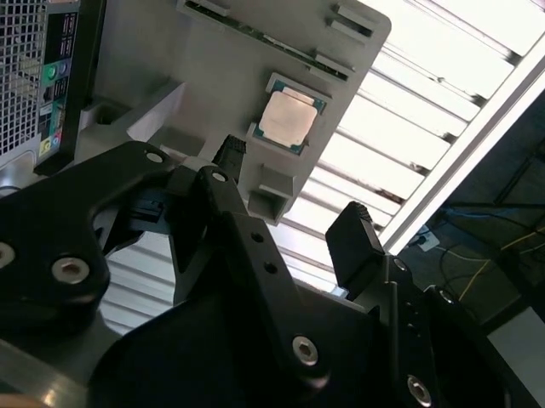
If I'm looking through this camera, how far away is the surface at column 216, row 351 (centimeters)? 6.6 centimeters
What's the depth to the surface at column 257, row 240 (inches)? 3.5 inches
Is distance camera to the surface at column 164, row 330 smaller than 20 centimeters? yep
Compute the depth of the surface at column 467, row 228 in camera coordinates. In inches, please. 51.2 inches
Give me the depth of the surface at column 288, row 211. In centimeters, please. 36.7 centimeters
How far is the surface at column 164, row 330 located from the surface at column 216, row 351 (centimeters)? 1.1 centimeters
